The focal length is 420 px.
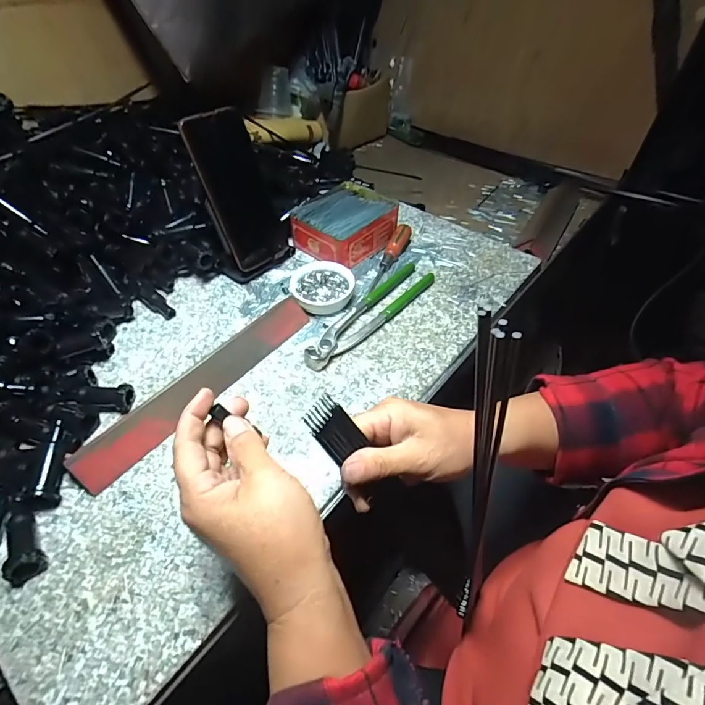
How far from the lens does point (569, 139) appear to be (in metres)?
0.996

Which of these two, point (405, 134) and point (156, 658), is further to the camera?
point (405, 134)

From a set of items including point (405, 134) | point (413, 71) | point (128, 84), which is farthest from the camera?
point (405, 134)

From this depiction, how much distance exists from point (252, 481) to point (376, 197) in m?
0.472

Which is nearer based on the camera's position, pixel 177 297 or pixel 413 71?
pixel 177 297

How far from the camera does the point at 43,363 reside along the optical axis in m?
0.405

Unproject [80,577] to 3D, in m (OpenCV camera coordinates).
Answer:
(-0.197, 0.163, 0.303)

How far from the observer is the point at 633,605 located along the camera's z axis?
0.222 metres

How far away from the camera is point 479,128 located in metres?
0.922

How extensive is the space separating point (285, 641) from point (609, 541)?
195 millimetres

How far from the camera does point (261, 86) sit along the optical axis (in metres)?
0.703

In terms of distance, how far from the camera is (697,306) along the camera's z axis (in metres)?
1.512

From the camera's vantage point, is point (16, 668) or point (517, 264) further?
point (517, 264)

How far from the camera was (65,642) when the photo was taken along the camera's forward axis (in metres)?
0.278

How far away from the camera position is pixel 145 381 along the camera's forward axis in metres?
0.423

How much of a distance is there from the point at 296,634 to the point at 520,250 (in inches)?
20.73

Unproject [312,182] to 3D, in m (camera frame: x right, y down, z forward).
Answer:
(-0.063, -0.267, 0.657)

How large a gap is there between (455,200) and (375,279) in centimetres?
28.9

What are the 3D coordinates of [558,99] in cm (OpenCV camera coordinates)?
(42.7, -52.4, 86.6)

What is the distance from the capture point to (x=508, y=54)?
2.278ft

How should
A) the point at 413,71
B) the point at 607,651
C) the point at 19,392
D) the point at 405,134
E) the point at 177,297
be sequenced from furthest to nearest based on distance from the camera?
the point at 405,134 > the point at 413,71 > the point at 177,297 > the point at 19,392 > the point at 607,651

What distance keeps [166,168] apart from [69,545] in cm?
46.7

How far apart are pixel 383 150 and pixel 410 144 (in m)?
0.057
